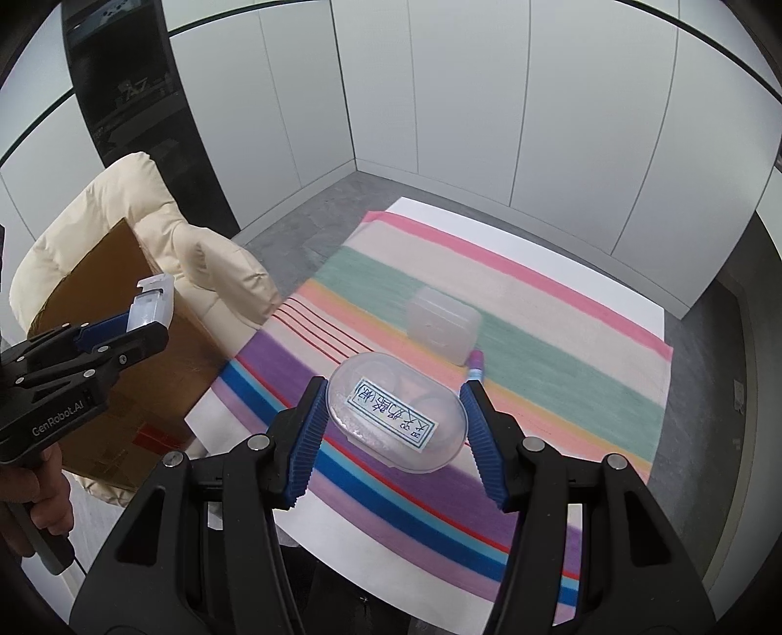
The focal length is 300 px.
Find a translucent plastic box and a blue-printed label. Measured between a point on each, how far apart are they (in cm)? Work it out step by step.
Translucent plastic box: pixel (403, 417), depth ~ 11.1 cm
Blue-printed label: pixel (379, 406), depth ~ 11.3 cm
Offset across the image ~ 1.0 cm
Depth offset = 11.3 - 11.1 = 0.2 cm
Total distance = sqrt(offset across the image**2 + depth offset**2) = sqrt(1.0**2 + 0.2**2) = 1.0 cm
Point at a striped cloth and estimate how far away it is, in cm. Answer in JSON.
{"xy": [582, 378], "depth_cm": 31.8}
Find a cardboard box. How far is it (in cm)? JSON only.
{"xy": [156, 415], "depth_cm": 27.9}
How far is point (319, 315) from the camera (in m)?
0.408
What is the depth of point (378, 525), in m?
0.245
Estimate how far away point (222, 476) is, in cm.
6.1
